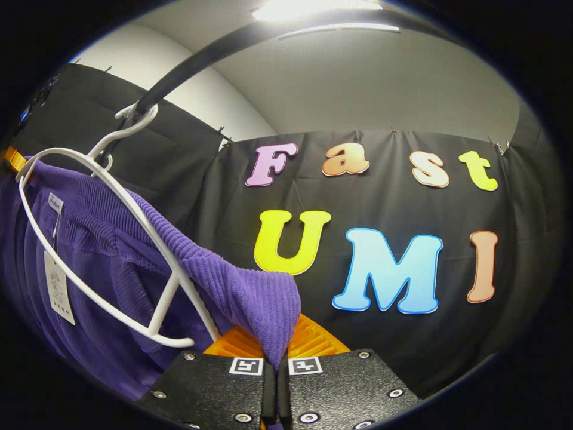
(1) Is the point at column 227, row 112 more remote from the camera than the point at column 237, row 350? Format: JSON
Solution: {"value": true}
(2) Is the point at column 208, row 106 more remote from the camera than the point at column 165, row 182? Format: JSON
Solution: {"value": true}
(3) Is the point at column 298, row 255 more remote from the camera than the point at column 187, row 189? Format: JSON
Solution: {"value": false}
